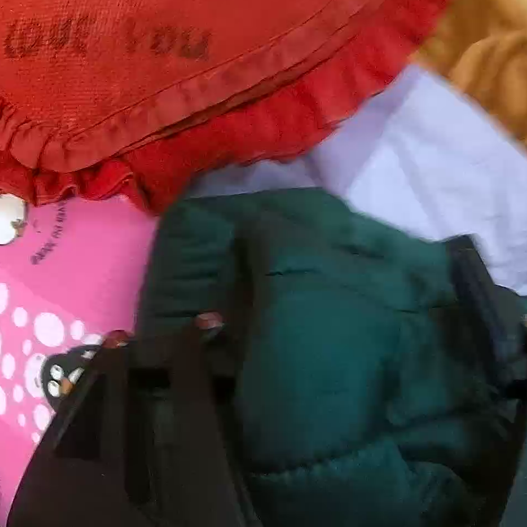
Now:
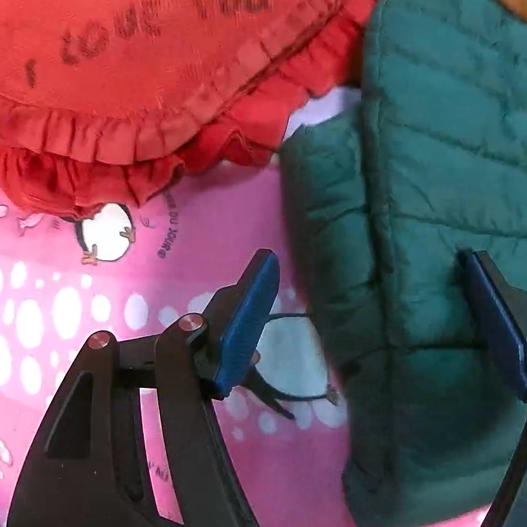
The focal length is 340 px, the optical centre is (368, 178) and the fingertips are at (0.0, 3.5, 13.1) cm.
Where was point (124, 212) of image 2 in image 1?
[22, 205]
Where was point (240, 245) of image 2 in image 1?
[100, 285]
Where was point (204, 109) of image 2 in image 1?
[111, 142]
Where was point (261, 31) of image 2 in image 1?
[189, 80]
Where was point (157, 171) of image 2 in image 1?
[58, 183]
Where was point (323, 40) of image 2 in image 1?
[270, 105]
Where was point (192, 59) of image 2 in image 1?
[110, 88]
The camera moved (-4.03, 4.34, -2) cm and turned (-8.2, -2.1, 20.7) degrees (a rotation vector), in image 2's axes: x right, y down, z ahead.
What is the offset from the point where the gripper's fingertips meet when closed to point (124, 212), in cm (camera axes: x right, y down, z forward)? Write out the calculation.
Match in image 1: (22, 205)
Lens distortion: too large to triangulate
Depth: about 13.6 cm
Right of the camera: about -12.1 cm
Down from the camera: about 1.7 cm
Offset = (right, down, depth) - fingertips = (-12.1, 1.7, 13.6) - (0.0, 3.5, 13.1) = (-12.1, -1.8, 0.5) cm
If I closed now, would that point be between the fingertips? no
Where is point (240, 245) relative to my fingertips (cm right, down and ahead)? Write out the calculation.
Match in image 1: (100, 285)
Lens distortion: too large to triangulate
Depth: about 14.9 cm
Right of the camera: about -6.0 cm
Down from the camera: about 3.1 cm
Offset = (right, down, depth) - fingertips = (-6.0, 3.1, 14.9) - (0.0, 3.5, 13.1) = (-6.0, -0.4, 1.8) cm
If I closed now, would that point be between the fingertips? no
